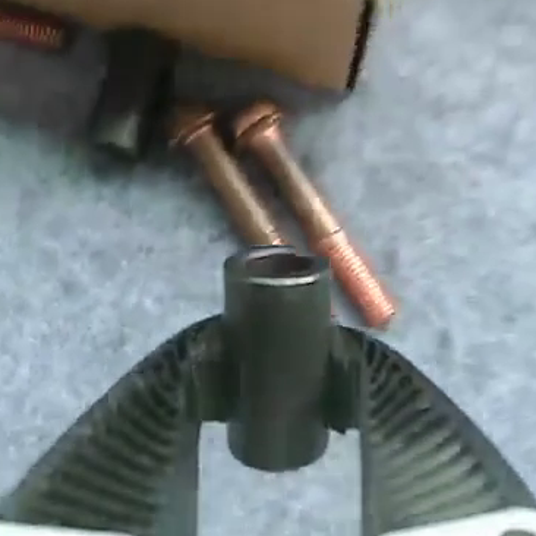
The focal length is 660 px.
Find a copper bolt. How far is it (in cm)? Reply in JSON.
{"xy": [259, 135], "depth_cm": 18.9}
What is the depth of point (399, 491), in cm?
8.3
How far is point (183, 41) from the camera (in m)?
0.194
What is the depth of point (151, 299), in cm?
19.2
